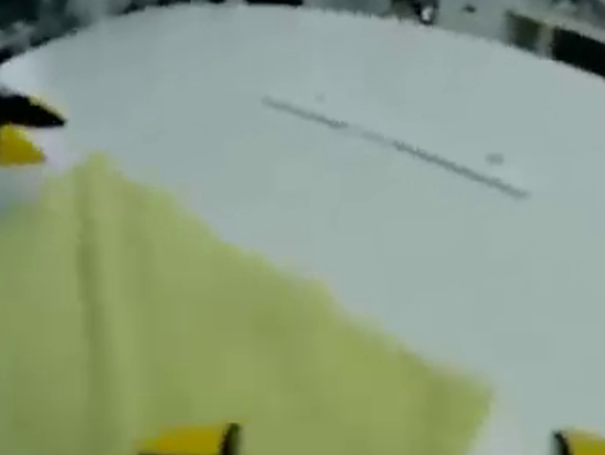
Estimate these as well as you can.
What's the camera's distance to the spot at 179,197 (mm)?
It's about 283 mm away.
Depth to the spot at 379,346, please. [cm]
About 17.3 cm from the camera.
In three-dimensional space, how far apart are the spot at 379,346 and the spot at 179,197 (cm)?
Approximately 18.3 cm.
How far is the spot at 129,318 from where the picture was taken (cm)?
Depth: 19.1 cm.
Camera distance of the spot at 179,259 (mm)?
226 mm or so.
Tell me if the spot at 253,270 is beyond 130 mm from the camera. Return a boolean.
True
